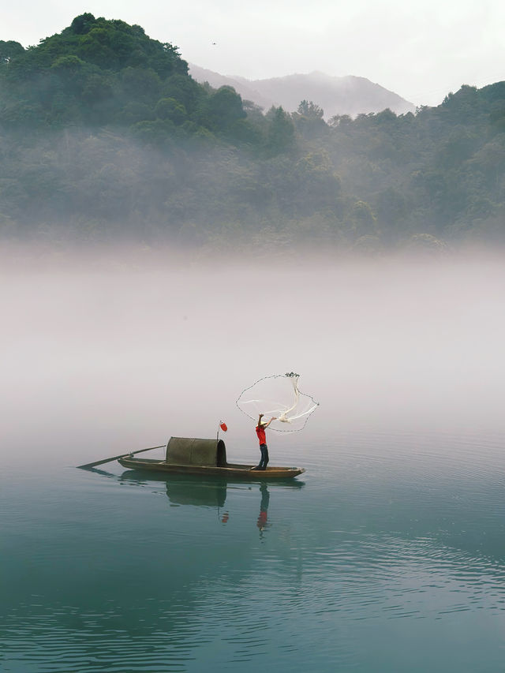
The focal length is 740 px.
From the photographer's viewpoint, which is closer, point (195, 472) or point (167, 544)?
point (167, 544)

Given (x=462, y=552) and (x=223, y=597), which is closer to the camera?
(x=223, y=597)

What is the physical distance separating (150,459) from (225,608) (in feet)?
79.7

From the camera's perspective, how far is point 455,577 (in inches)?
1155

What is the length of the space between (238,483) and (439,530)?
14471mm

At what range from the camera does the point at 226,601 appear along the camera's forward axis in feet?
88.8

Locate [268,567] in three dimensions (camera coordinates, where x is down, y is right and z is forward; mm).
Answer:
(9677, 677, 30844)

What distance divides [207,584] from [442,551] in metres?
10.9

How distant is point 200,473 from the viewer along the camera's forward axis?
4581 centimetres

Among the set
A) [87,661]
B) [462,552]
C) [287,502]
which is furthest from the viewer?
[287,502]

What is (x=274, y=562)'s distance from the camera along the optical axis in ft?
104

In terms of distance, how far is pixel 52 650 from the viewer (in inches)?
913

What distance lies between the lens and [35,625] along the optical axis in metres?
25.0

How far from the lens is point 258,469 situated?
45.5 metres

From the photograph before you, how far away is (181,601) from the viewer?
1074 inches

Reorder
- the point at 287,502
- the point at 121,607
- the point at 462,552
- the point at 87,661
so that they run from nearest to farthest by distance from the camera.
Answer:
the point at 87,661
the point at 121,607
the point at 462,552
the point at 287,502

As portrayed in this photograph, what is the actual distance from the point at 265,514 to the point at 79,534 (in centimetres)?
1002

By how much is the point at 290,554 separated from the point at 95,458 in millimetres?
27447

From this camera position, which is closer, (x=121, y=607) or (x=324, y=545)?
(x=121, y=607)

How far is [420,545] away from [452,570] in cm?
345

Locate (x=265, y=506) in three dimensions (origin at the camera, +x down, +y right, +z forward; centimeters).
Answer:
(955, 73, 4147)

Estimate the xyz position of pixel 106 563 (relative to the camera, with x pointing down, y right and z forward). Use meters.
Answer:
(9.62, -6.20, 31.20)

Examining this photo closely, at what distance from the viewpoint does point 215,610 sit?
26.3 meters
